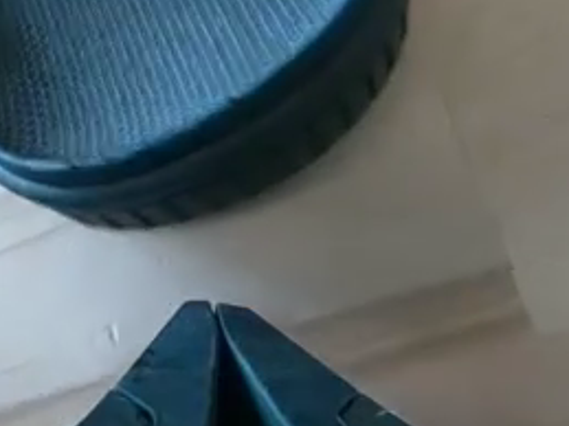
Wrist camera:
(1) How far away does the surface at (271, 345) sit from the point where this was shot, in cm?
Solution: Looks like 8.9 cm.
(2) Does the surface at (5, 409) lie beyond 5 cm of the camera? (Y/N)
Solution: Y.
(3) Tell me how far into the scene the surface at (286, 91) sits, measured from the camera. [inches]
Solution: It's about 4.2 in away.
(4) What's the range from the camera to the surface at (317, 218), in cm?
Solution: Its depth is about 11.9 cm.
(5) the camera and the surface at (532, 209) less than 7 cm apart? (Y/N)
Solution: N.
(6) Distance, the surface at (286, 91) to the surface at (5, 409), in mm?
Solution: My estimate is 75 mm.
